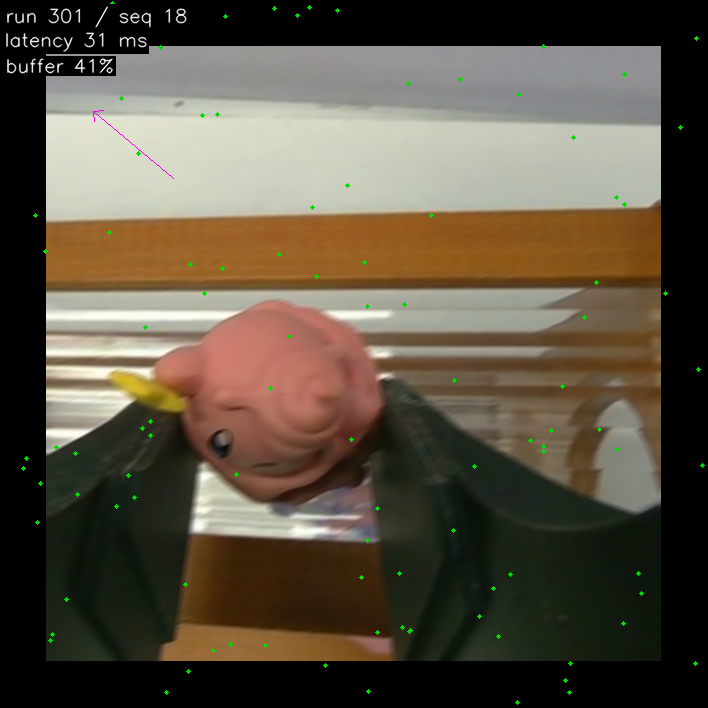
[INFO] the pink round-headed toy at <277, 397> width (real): 3.4 centimetres
